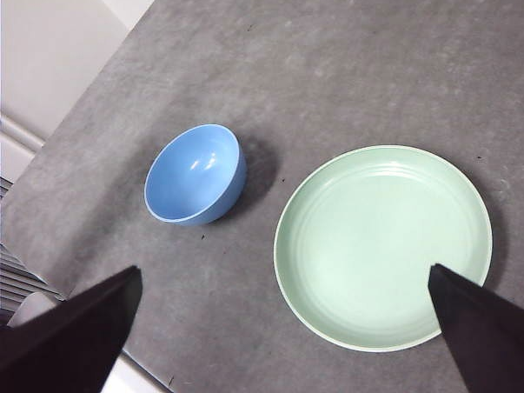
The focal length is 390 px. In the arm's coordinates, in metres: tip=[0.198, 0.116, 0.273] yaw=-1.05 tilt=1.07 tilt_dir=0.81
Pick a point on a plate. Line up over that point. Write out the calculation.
Plate: pixel (382, 246)
Spot straight below the gripper: below the picture
Error right in the picture ~ -0.017 m
Error up in the picture ~ 0.123 m
Picture right, in the arm's axes = (cos(yaw), sin(yaw)) = (cos(-1.05), sin(-1.05)) = (0.498, -0.867)
Picture up, in the arm's axes = (-sin(yaw), cos(yaw)) = (0.867, 0.498)
Move = error right * picture right + error up * picture up = -0.017 * (0.498, -0.867) + 0.123 * (0.867, 0.498) = (0.098, 0.076) m
Goal = tip + move = (0.198, 0.116) + (0.098, 0.076) = (0.296, 0.192) m
Distance to move = sqrt(0.098**2 + 0.076**2) = 0.124 m
Lined up before moving (within 0.02 m)? 0.124 >= 0.02, so no
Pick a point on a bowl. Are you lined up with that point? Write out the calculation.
Bowl: pixel (195, 187)
Spot straight below the gripper: below the picture
Error right in the picture ~ -0.241 m
Error up in the picture ~ 0.247 m
Picture right, in the arm's axes = (cos(yaw), sin(yaw)) = (cos(-1.05), sin(-1.05)) = (0.498, -0.867)
Picture up, in the arm's axes = (-sin(yaw), cos(yaw)) = (0.867, 0.498)
Move = error right * picture right + error up * picture up = -0.241 * (0.498, -0.867) + 0.247 * (0.867, 0.498) = (0.094, 0.332) m
Goal = tip + move = (0.198, 0.116) + (0.094, 0.332) = (0.292, 0.448) m
Distance to move = sqrt(0.094**2 + 0.332**2) = 0.345 m
Lined up (within 0.02 m)? 0.345 >= 0.02, so no
